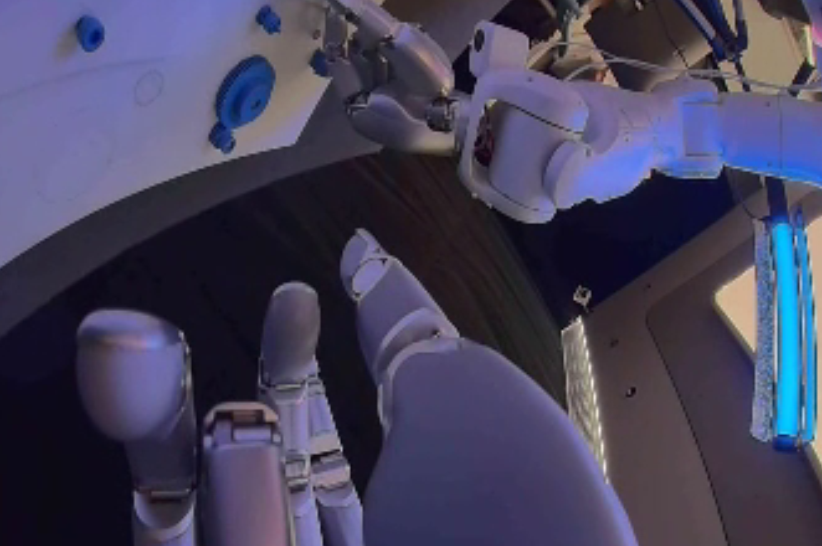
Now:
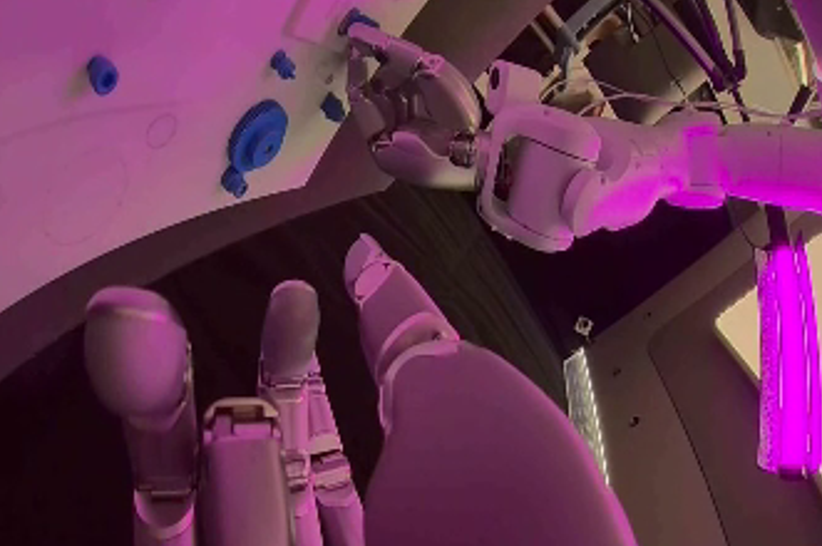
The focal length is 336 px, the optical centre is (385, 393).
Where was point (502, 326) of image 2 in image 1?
[500, 292]
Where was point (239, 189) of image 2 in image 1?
[227, 146]
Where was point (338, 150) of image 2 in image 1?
[328, 107]
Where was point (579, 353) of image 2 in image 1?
[577, 323]
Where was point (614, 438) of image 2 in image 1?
[611, 411]
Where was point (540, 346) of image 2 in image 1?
[539, 316]
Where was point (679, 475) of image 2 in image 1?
[674, 446]
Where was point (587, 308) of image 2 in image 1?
[586, 277]
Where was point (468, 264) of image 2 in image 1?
[465, 229]
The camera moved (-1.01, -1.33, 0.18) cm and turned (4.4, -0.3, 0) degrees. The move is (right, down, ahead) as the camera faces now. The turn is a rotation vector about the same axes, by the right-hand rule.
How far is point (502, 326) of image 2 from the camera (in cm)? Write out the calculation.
Same point in image 1: (500, 292)
Lens distortion: too large to triangulate
Estimated depth ≈ 210.1 cm
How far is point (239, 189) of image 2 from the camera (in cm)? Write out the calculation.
Same point in image 1: (227, 146)
Lens distortion: too large to triangulate
Estimated depth ≈ 27.1 cm
